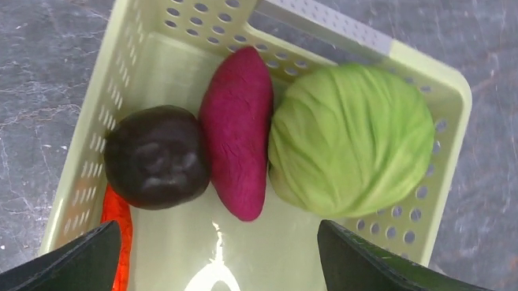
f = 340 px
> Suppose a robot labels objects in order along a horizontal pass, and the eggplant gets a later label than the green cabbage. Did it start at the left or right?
right
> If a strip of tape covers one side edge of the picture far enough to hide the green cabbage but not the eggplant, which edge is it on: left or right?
right
